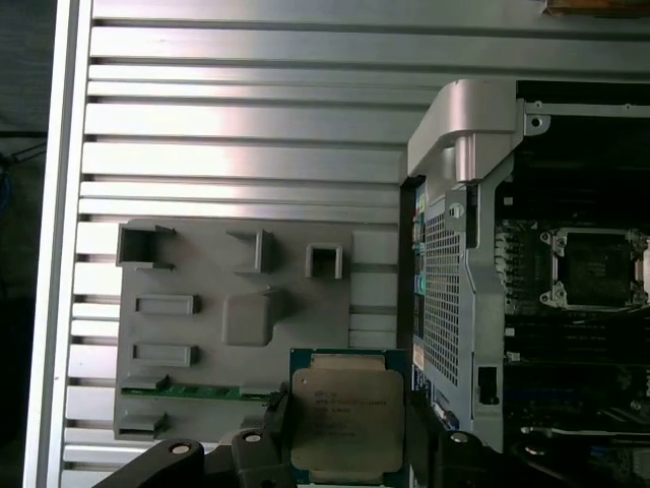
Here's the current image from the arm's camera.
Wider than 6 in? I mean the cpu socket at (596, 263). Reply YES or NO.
NO

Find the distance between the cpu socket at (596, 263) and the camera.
about 14.2 in

